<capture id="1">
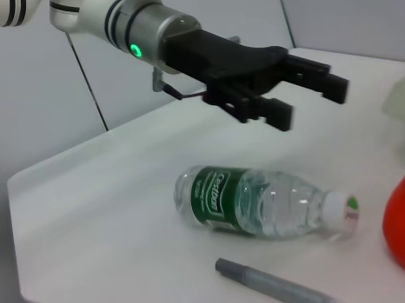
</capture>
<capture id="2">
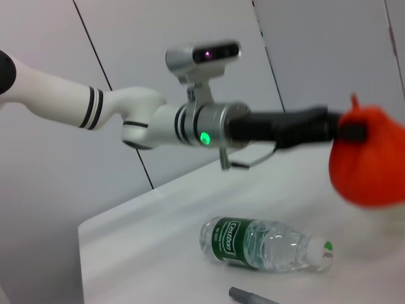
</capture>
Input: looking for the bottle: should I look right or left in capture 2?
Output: Right.
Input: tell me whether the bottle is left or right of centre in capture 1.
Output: Right.
